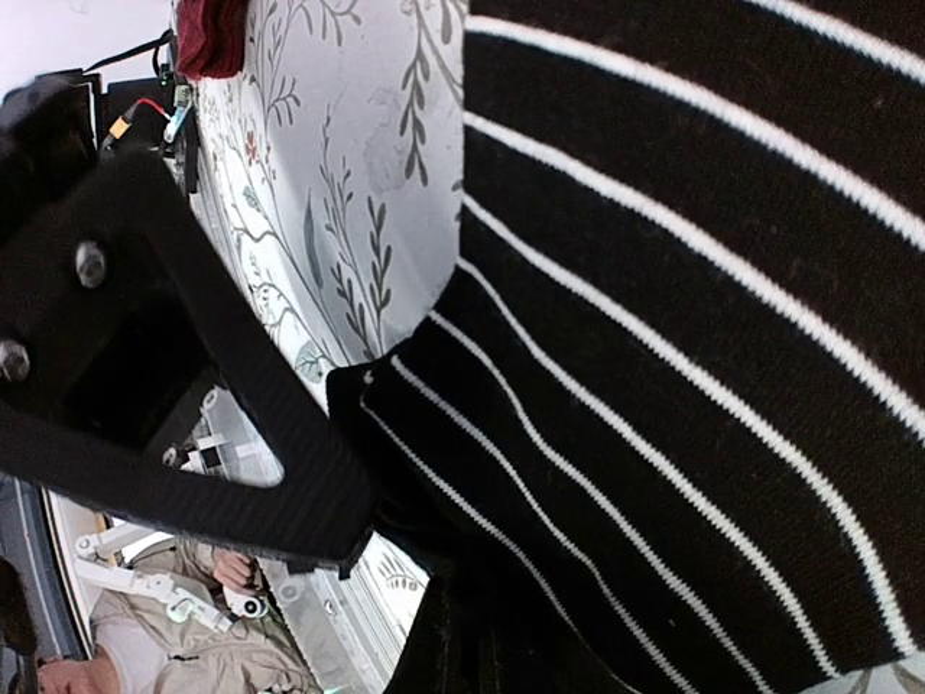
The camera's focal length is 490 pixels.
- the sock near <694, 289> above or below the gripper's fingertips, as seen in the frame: above
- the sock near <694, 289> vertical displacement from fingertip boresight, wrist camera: up: 72 mm
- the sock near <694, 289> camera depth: 47 mm
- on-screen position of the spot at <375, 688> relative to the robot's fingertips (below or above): below
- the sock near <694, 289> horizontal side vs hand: right
